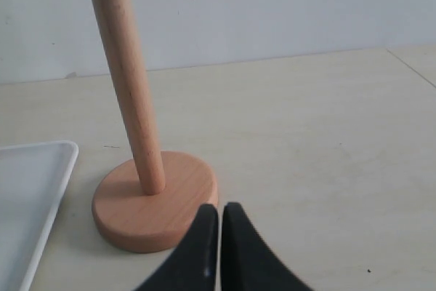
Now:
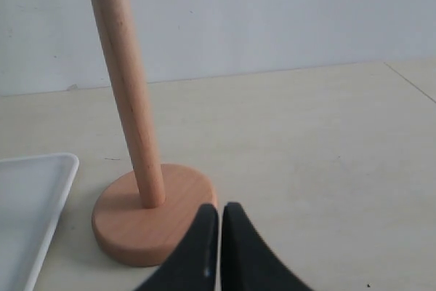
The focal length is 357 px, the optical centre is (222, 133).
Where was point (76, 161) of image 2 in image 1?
[76, 149]
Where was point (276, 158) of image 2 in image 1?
[276, 146]
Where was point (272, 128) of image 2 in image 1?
[273, 115]
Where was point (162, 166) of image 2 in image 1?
[162, 153]
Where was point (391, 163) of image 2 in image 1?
[392, 150]
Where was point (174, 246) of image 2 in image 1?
[174, 233]
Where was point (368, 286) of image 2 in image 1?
[369, 271]
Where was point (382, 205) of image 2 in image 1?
[382, 192]
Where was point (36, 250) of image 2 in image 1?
[37, 237]
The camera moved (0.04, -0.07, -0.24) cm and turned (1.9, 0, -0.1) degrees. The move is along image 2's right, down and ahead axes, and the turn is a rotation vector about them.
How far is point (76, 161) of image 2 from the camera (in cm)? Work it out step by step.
Match in image 1: (76, 149)
Lens distortion: small
With the camera's turn undone = (76, 149) rotated by (-1.9, 0, 0.1) degrees = (76, 161)
Disparity in x = 76 - 76 = 0 px, too small to triangulate
Depth by eye ≈ 46.1 cm
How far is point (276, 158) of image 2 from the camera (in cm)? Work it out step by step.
Match in image 1: (276, 146)
Lens distortion: small
With the camera's turn undone = (276, 146) rotated by (-1.9, 0, 0.1) degrees = (276, 158)
Disparity in x = 276 - 276 = 0 px, too small to triangulate
Depth by eye ≈ 45.2 cm
